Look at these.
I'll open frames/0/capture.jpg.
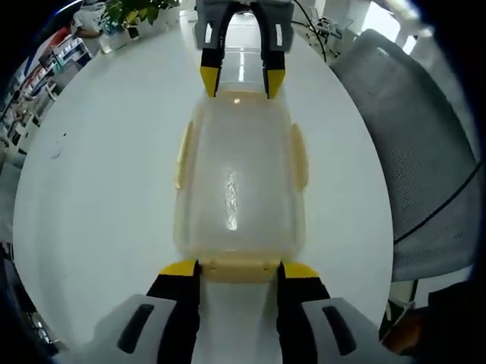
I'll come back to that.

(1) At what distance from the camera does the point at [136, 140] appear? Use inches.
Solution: The depth is 6.5 in.
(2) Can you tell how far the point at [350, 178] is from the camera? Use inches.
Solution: Estimated at 6.0 in.
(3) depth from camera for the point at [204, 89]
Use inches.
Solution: Somewhere near 7.6 in.
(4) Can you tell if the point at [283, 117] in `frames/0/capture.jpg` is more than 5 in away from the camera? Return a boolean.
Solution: True
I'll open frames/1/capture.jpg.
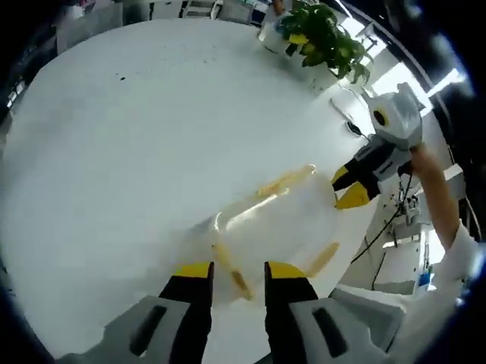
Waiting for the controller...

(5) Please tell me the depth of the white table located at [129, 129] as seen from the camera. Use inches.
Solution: Somewhere near 8.2 in.
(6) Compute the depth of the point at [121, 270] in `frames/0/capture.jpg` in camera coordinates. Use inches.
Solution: Close to 4.6 in.
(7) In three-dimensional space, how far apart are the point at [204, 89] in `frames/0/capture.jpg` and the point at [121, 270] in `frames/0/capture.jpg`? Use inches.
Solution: Around 9.8 in.
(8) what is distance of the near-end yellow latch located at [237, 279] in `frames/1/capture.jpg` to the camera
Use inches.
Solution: 7.4 in, roughly.
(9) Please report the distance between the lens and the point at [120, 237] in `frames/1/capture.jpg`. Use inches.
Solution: Roughly 6.2 in.
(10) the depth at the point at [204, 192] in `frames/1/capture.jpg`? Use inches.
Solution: Its depth is about 8.6 in.
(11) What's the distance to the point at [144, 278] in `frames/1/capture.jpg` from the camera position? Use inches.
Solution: I'd say 5.9 in.
